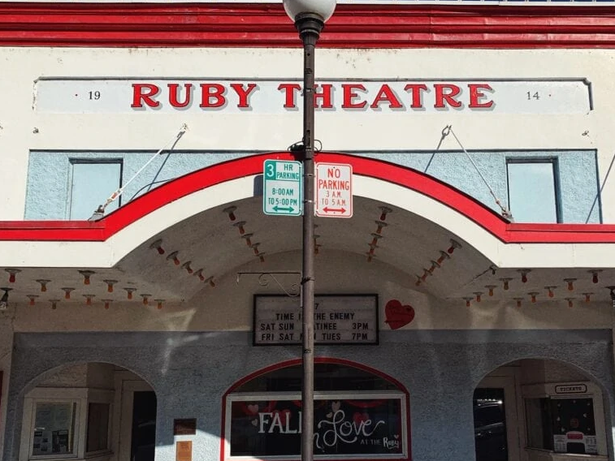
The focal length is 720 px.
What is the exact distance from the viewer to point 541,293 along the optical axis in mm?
10211

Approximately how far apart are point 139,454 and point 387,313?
18.4ft

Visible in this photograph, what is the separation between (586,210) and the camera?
10876mm

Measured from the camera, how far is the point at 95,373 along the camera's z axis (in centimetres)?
1227

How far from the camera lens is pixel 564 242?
8520 millimetres

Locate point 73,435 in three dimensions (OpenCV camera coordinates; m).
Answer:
(-3.79, 3.32, 11.64)

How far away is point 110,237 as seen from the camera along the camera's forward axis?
329 inches

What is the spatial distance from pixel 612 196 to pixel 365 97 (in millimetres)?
4069

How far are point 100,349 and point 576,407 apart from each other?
7411 mm

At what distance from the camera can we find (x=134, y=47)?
454 inches

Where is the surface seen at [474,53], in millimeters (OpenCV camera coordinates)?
(2664, -2837, 11542)

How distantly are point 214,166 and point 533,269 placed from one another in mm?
4014

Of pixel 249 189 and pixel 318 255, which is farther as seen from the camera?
pixel 318 255

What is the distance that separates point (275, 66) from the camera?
1139 cm

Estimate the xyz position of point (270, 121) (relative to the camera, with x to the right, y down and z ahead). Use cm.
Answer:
(-57, -168, 1112)

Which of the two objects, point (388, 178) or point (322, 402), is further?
point (322, 402)

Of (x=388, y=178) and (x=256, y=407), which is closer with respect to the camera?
(x=388, y=178)

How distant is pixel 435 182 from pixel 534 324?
11.5 ft

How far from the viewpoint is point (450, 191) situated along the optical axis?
853 cm

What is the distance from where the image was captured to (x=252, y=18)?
451 inches

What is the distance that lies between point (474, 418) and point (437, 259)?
488 centimetres
